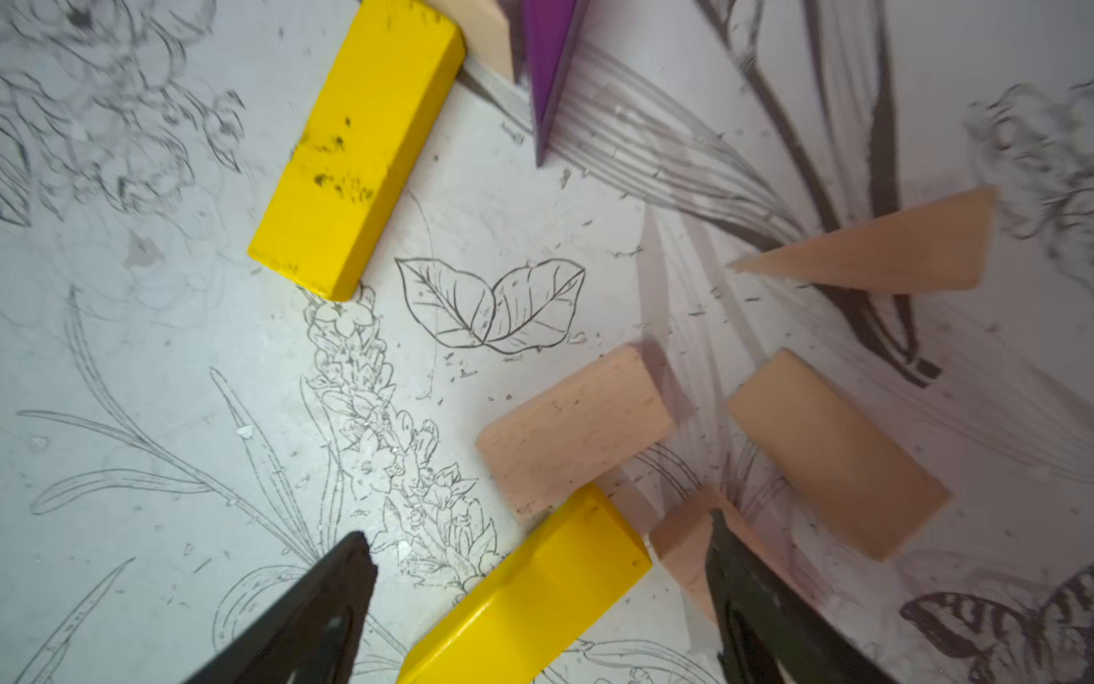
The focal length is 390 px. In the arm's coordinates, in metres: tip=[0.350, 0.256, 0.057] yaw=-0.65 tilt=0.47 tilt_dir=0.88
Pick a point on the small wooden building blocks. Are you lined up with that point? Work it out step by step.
Small wooden building blocks: pixel (573, 426)
Going straight down, the gripper lands at: (538, 502)
Offset right in the image ~ 0.011 m
Offset up in the image ~ 0.023 m
Image right, in the arm's axes = (cos(yaw), sin(yaw)) = (cos(-0.65), sin(-0.65)) = (0.796, -0.605)
Image up, in the arm's axes = (-sin(yaw), cos(yaw)) = (0.605, 0.796)
Move = offset right * image right + offset up * image up = 0.011 * (0.796, -0.605) + 0.023 * (0.605, 0.796) = (0.023, 0.012) m
Target = tip + move = (0.350, 0.256) + (0.023, 0.012) = (0.373, 0.268) m
Length of the move = sqrt(0.023**2 + 0.012**2) = 0.026 m
Lined up (within 0.02 m)? 0.026 >= 0.02, so no
